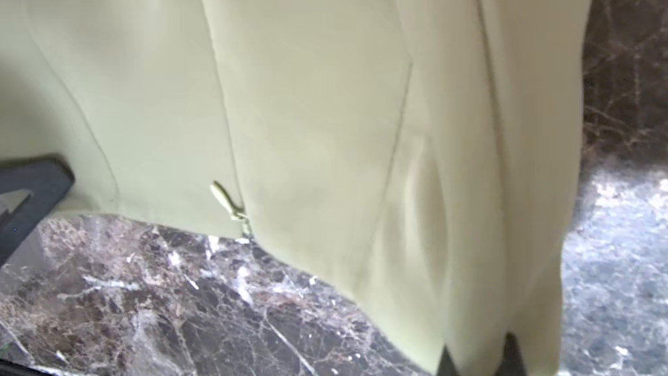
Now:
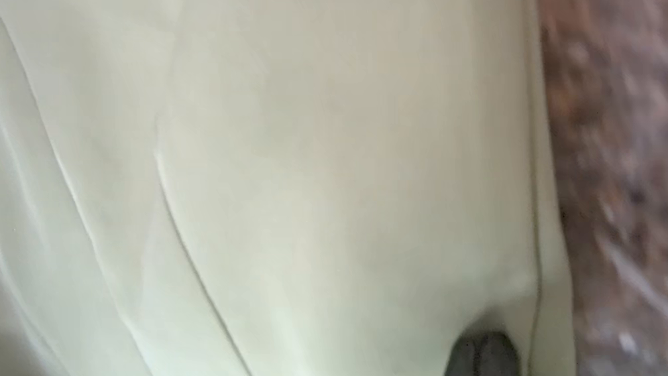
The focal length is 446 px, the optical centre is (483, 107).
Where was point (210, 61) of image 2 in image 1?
out of view
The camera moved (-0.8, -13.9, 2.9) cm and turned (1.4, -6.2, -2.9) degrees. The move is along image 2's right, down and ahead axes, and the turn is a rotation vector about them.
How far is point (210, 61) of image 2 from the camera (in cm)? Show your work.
In image 1: out of view, so can't triangulate
Estimated depth ≈ 10.0 cm
